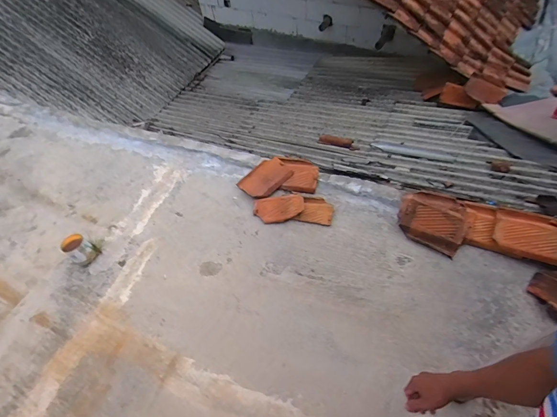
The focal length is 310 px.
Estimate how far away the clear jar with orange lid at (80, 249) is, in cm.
163.3
